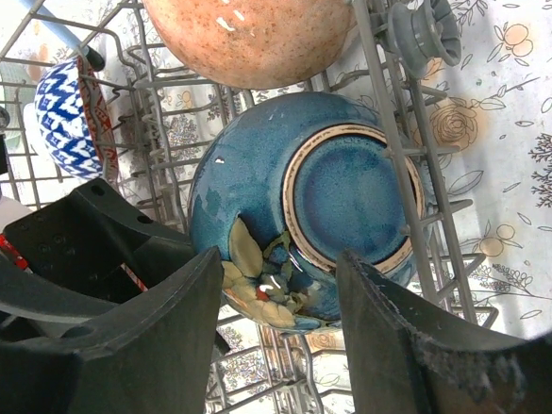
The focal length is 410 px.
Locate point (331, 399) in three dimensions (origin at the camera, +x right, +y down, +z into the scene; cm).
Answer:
(4.1, 14.1, 29.8)

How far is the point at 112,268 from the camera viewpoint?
0.755 ft

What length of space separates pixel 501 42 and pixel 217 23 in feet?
0.457

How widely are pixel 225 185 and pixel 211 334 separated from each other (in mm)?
71

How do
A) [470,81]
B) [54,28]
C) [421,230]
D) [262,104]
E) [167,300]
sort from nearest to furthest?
1. [167,300]
2. [421,230]
3. [262,104]
4. [470,81]
5. [54,28]

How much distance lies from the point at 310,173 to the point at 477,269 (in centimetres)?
12.2

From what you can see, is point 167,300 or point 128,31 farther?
point 128,31

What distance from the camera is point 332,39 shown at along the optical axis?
20.4 cm

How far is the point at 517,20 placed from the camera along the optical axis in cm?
19.4

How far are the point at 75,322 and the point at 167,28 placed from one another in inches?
5.63

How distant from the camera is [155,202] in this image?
0.401 metres

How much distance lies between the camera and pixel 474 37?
20.7 centimetres

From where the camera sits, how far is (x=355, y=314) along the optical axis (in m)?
0.111

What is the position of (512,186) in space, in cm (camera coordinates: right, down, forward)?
(12.0, -1.1, 20.4)

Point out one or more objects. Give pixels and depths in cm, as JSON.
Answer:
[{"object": "speckled salmon bowl", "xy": [255, 21], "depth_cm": 18.2}, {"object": "blue-and-white zigzag bowl", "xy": [66, 107], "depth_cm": 32.2}]

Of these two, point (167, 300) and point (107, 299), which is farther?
point (107, 299)

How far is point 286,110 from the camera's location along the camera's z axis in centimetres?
17.8

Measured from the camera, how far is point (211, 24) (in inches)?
7.35
